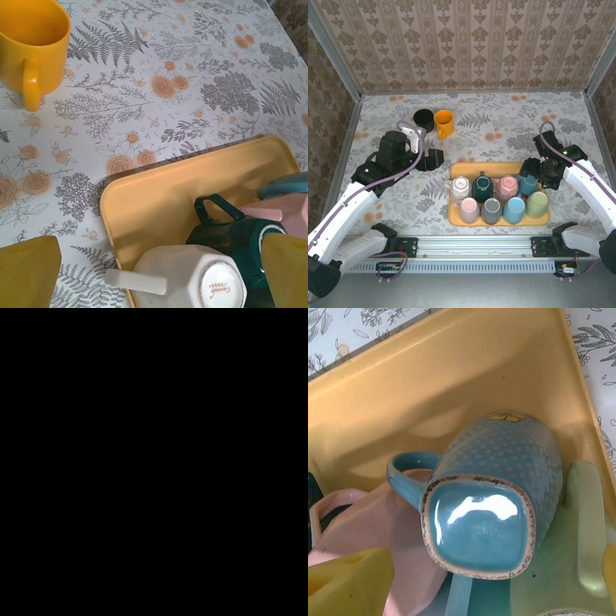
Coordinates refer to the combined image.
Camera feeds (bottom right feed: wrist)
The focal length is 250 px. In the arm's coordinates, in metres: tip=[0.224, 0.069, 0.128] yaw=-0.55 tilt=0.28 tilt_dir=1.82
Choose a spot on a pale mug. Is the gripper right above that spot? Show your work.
Pale mug: pixel (584, 532)
Going straight down, the gripper lands at: (502, 543)
Gap right in the image ≈ 0.037 m
Gap up in the image ≈ -0.010 m, ignoring height (the point only appears above the landing spot because of the viewpoint)
Image right, in the arm's axes = (cos(yaw), sin(yaw)) = (cos(-0.55), sin(-0.55)) = (0.853, -0.523)
Image up, in the arm's axes = (-sin(yaw), cos(yaw)) = (0.523, 0.853)
Move = gap right × image right + gap up × image up = 0.037 × (0.853, -0.523) + (-0.010) × (0.523, 0.853) = (0.026, -0.028) m
Target = tip + move = (0.224, 0.069) + (0.026, -0.028) = (0.250, 0.041) m
Length of the move = √(0.026² + (-0.028)²) = 0.038 m
Lined up (within 0.02 m)? 0.038 ≥ 0.02, so no
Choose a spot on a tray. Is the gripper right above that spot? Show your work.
Tray: pixel (416, 385)
Going straight down, the gripper lands at: (502, 543)
Gap right in the image ≈ -0.086 m
Gap up in the image ≈ 0.069 m
Image right, in the arm's axes = (cos(yaw), sin(yaw)) = (cos(-0.55), sin(-0.55)) = (0.853, -0.523)
Image up, in the arm's axes = (-sin(yaw), cos(yaw)) = (0.523, 0.853)
Move = gap right × image right + gap up × image up = -0.086 × (0.853, -0.523) + 0.069 × (0.523, 0.853) = (-0.037, 0.104) m
Target = tip + move = (0.224, 0.069) + (-0.037, 0.104) = (0.187, 0.173) m
Length of the move = √((-0.037)² + 0.104²) = 0.110 m
Lined up (within 0.02 m)? 0.110 ≥ 0.02, so no
